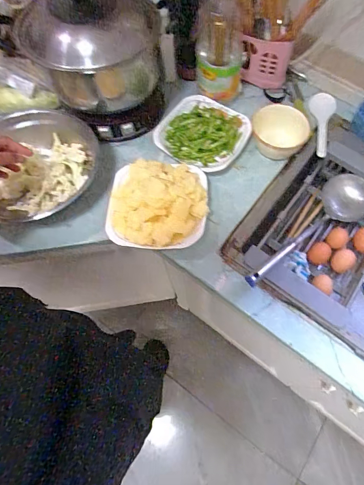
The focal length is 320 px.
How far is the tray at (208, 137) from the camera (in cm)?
70.9
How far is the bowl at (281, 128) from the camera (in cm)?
68.5
